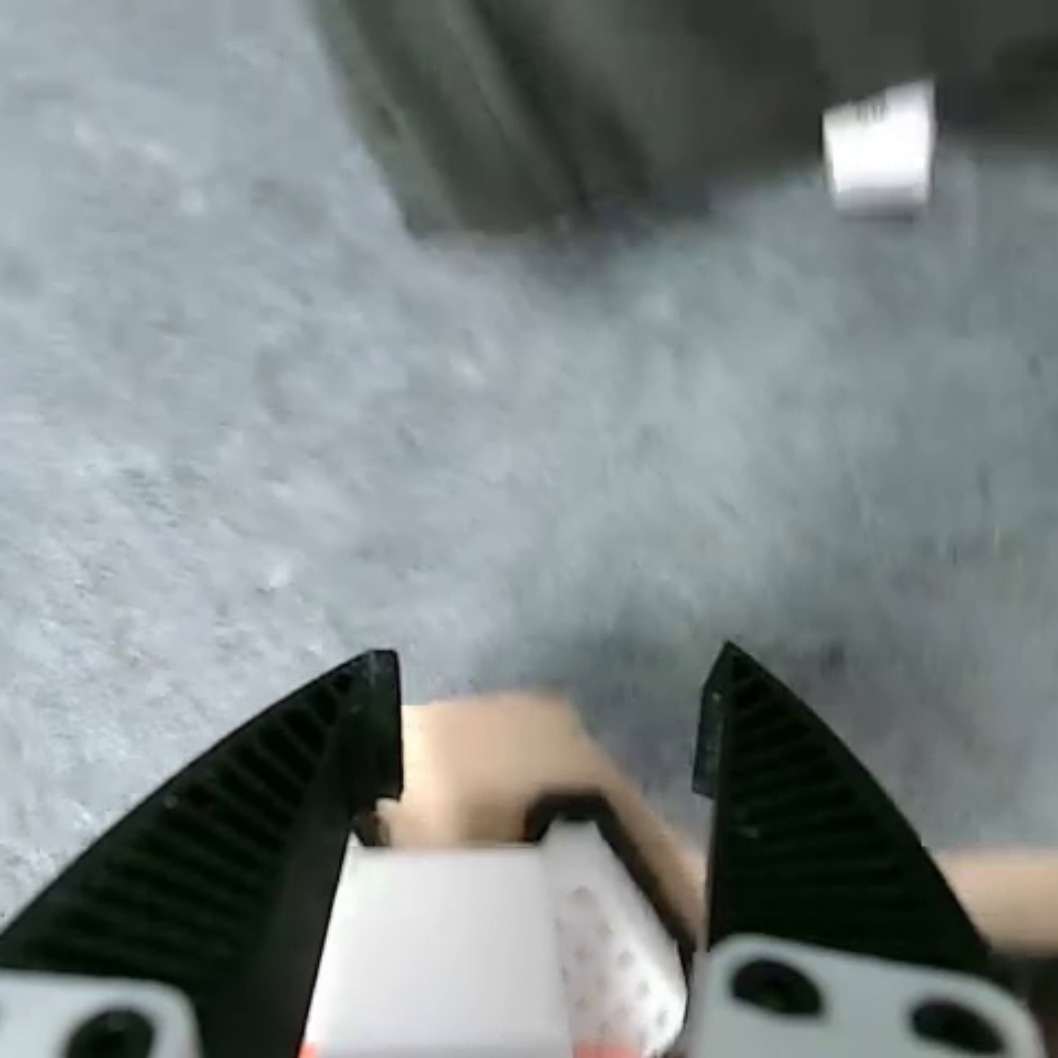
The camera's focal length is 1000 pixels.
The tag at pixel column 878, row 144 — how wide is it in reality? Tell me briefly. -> The tag at pixel column 878, row 144 is roughly 1.8 cm across.
